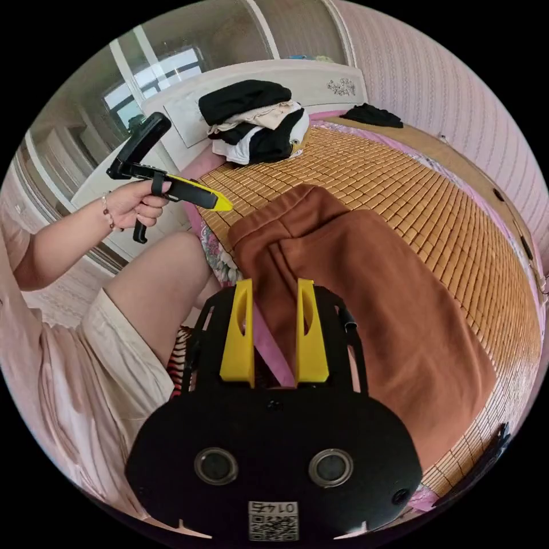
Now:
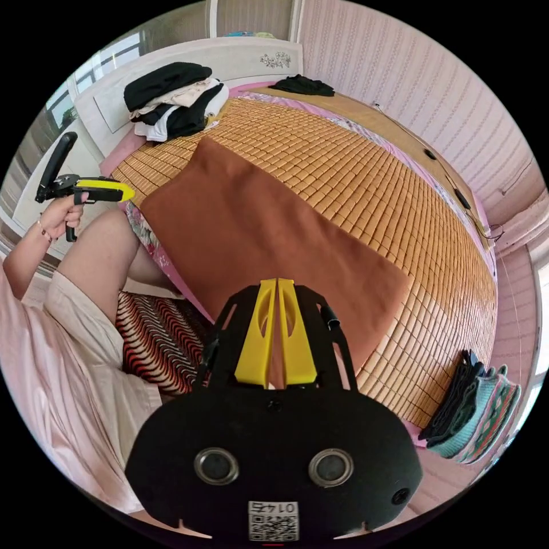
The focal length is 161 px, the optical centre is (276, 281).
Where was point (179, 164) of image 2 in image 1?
[266, 193]
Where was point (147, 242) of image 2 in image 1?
[223, 279]
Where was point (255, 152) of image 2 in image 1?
[351, 192]
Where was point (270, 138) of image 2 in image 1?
[362, 175]
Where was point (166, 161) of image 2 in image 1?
[249, 187]
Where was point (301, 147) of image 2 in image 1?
[396, 190]
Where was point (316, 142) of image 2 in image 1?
[409, 185]
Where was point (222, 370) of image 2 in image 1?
on the gripper
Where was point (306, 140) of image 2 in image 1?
[398, 181]
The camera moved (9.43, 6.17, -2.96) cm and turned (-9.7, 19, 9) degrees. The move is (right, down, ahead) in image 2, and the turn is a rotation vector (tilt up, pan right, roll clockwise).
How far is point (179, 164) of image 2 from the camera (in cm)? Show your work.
In image 1: (266, 193)
Lens distortion: too large to triangulate
Depth by eye ≈ 35.7 cm
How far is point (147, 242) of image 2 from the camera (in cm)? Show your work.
In image 1: (223, 279)
Lens distortion: too large to triangulate
Depth by eye ≈ 32.1 cm
